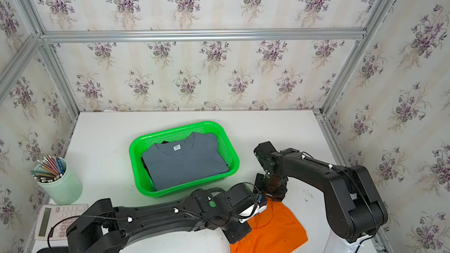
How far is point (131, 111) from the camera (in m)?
1.26
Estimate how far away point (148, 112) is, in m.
1.26
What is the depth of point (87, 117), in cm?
124.3
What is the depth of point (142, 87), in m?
1.19
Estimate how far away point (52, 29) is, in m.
0.96
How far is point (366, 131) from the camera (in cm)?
101.6
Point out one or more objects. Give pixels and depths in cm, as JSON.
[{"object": "coloured pencils bundle", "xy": [51, 168], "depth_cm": 88.3}, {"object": "pale green pencil cup", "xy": [53, 174], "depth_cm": 89.2}]
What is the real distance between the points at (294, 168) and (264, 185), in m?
0.21
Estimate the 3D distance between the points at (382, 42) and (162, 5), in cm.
78.3
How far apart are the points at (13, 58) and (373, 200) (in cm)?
105.3
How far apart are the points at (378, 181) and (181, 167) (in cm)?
72.3
